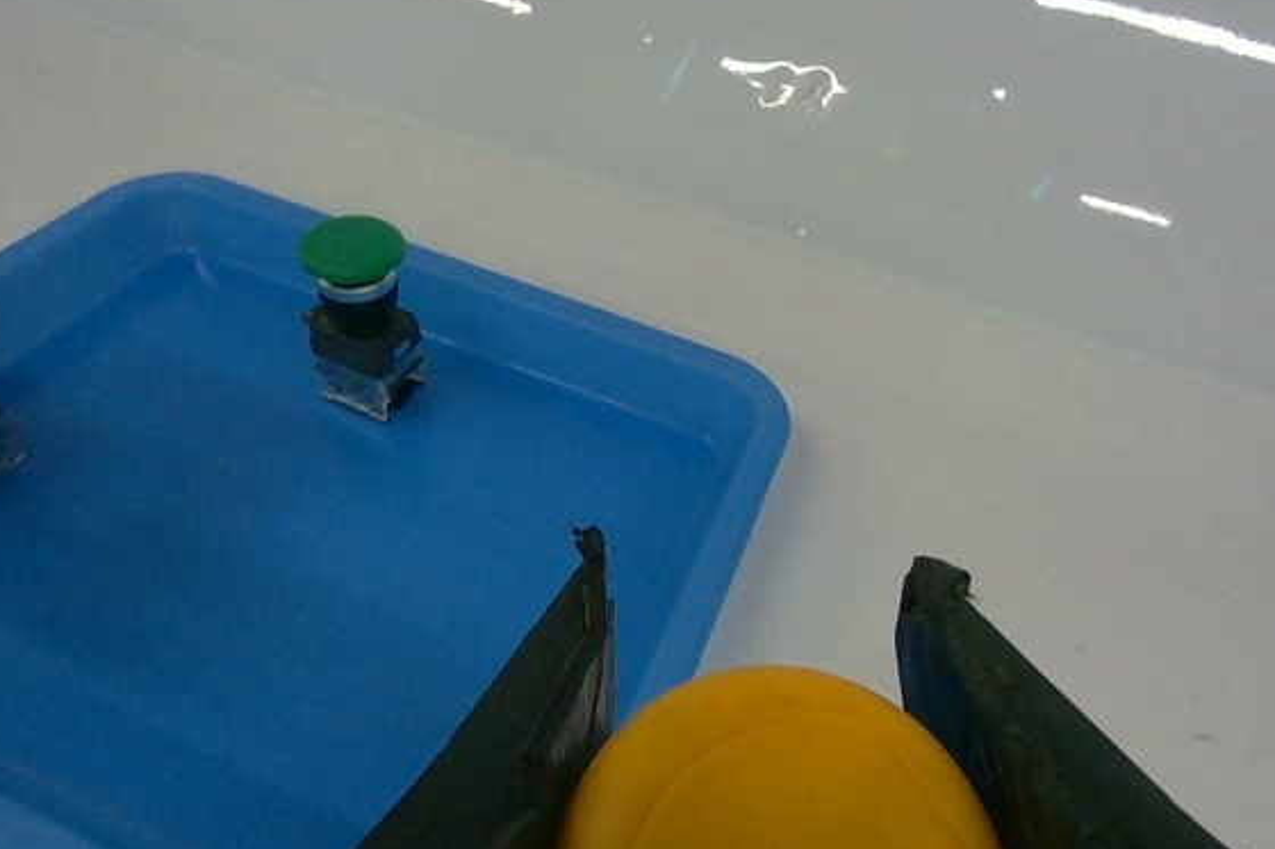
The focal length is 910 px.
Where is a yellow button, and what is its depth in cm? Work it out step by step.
Position in the image: (763, 788)
Opposite edges: (577, 789), (971, 789)
Apparent size = 971 - 577 = 394 px
Actual size ≈ 3.1 cm
Depth = focal length * actual size / apparent size = 910 * 3.1 / 394 = 7.2 cm
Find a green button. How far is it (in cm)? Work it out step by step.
Position in the image: (349, 251)
Opposite edges: (299, 251), (404, 251)
Apparent size = 404 - 299 = 105 px
Actual size ≈ 3.6 cm
Depth = focal length * actual size / apparent size = 910 * 3.6 / 105 = 31.2 cm
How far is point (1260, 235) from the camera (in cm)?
44.9
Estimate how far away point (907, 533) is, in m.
0.365
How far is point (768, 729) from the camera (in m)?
0.071
